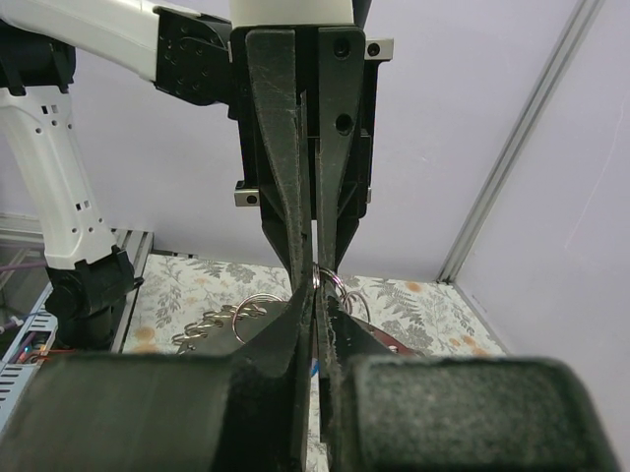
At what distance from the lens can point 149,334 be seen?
57.6 cm

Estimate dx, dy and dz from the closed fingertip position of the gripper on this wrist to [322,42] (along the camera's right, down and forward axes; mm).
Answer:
(2, -104, 16)

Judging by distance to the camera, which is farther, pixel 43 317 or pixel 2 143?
pixel 2 143

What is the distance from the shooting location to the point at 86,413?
0.031 m

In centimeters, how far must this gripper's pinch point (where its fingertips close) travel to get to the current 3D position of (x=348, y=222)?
7.4

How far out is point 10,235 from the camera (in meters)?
0.690

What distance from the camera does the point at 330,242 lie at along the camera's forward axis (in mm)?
163

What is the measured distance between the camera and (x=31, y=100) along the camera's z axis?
1.229ft

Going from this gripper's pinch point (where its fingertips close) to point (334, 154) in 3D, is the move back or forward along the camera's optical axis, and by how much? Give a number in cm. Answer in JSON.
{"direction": "forward", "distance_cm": 2.1}

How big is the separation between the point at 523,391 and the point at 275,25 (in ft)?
0.583

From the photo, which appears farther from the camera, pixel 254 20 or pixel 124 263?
pixel 124 263

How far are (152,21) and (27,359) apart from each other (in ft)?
1.501

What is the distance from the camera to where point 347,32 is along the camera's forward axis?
165 millimetres

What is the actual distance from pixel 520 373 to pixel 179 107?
0.750m

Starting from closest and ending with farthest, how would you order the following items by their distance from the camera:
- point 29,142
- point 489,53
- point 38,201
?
point 29,142 < point 38,201 < point 489,53

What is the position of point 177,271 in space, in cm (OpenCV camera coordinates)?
(-26.3, 5.9, 72.0)

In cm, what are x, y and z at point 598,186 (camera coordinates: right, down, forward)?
(49.2, -9.5, 66.8)

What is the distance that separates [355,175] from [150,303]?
0.535 m

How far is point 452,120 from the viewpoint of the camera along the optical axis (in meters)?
0.801

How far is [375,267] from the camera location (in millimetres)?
969

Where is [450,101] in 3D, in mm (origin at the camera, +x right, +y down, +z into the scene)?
(268, -282, 779)

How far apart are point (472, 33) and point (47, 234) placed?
2.508 ft

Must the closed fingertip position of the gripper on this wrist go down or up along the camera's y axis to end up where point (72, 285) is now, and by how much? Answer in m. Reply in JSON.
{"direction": "down", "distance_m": 0.034}

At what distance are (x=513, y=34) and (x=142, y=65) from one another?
0.723m

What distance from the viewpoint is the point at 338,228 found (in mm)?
208

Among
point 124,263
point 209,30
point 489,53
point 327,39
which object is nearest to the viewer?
point 327,39

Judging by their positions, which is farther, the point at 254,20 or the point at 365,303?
the point at 365,303
